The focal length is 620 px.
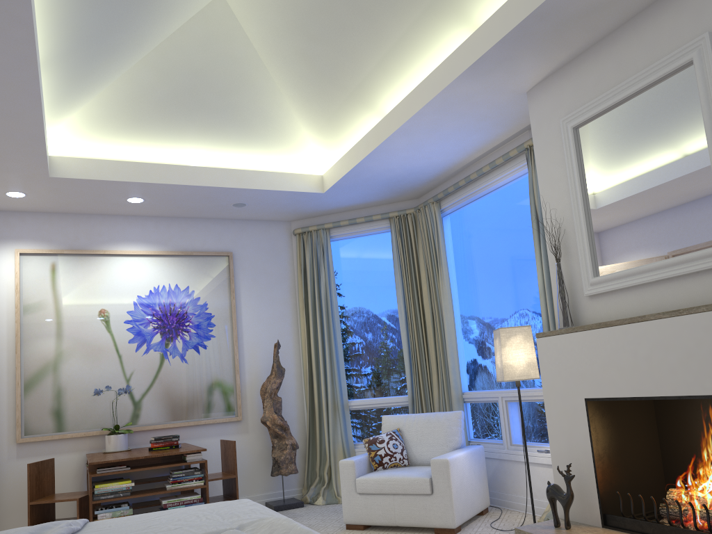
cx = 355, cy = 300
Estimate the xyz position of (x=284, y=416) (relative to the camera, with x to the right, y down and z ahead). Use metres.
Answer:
(-0.63, 1.02, 5.40)

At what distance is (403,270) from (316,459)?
5.96ft

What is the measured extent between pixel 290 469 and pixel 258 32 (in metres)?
3.29

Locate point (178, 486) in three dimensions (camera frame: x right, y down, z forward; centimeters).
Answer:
(-119, 125, 412)

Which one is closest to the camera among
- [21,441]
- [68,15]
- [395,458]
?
[68,15]

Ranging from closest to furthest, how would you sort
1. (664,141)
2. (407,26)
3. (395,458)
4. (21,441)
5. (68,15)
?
(664,141)
(68,15)
(407,26)
(395,458)
(21,441)

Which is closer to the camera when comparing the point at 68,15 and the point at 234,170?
the point at 68,15

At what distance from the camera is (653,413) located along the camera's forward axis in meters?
3.18

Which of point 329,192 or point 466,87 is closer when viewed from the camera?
point 466,87

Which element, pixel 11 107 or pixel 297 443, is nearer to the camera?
pixel 11 107

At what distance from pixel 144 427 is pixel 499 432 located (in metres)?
2.75

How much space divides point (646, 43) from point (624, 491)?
2.11 meters

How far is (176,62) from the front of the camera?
4.06 metres

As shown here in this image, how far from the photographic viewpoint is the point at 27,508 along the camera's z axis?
14.8 ft

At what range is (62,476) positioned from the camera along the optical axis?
4623 millimetres

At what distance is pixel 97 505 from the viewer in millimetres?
4335

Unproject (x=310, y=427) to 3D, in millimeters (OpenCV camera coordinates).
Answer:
(-402, 1129, 5435)

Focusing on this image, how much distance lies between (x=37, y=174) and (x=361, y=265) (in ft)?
8.72

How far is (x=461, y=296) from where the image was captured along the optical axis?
16.2ft

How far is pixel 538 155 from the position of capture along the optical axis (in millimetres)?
3420

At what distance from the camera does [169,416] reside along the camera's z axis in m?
5.00

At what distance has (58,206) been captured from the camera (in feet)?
15.6

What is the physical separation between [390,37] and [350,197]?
174 cm
